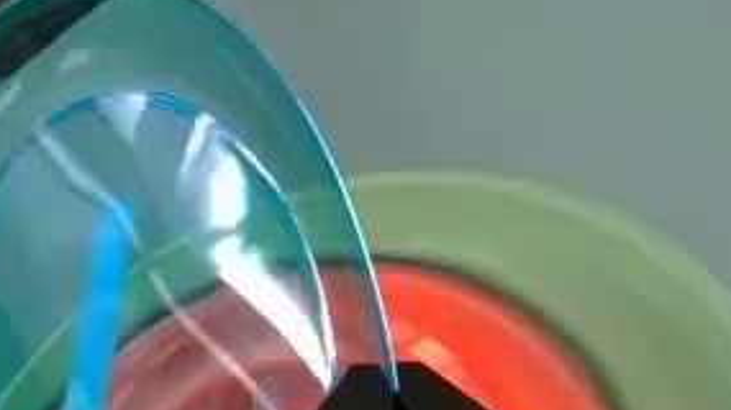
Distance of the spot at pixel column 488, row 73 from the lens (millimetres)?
Around 419 millimetres.
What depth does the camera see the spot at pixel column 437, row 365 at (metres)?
Around 0.263 metres.
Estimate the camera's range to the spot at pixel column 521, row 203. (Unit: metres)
Around 0.299 metres.
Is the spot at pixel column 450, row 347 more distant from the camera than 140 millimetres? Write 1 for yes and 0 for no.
1
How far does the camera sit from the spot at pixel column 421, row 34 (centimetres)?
Around 45.5 centimetres.
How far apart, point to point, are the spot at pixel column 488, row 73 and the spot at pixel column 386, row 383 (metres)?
Around 0.338 metres.
